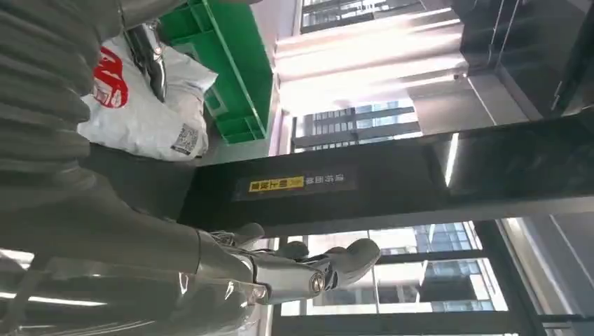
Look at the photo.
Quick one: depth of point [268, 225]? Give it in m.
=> 0.437 metres
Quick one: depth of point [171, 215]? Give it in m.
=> 0.475 metres
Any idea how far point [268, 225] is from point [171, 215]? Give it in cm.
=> 16.1 centimetres
